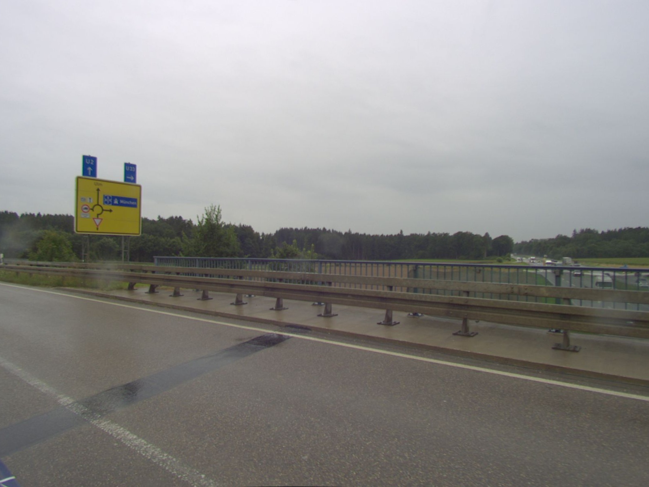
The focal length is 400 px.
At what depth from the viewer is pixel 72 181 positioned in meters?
16.6

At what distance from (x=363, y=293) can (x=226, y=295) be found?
5289 mm

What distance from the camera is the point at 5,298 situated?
1242 cm

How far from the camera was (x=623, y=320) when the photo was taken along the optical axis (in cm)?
515

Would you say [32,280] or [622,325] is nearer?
[622,325]

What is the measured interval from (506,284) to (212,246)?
21040 millimetres

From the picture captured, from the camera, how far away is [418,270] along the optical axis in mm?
7814

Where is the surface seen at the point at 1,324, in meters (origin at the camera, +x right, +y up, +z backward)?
(-6.77, -1.64, -8.00)

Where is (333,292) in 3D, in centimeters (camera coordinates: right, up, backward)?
(16, -90, -762)

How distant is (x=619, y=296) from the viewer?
5354 millimetres

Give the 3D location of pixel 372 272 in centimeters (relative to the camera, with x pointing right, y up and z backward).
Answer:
(99, -59, -852)

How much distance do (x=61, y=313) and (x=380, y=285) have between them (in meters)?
7.56

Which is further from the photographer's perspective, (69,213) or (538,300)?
(69,213)

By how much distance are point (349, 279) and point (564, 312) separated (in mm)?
3450

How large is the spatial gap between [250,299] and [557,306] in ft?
23.4

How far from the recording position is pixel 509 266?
692cm

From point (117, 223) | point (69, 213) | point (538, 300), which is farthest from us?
point (117, 223)

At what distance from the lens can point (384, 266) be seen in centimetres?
838

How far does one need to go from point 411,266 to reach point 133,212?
15330mm

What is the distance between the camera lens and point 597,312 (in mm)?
5308

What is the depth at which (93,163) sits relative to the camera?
17.2m

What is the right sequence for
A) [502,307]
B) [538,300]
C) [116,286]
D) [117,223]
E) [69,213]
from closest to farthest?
[502,307] → [538,300] → [116,286] → [69,213] → [117,223]

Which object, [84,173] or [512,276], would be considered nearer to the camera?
[512,276]
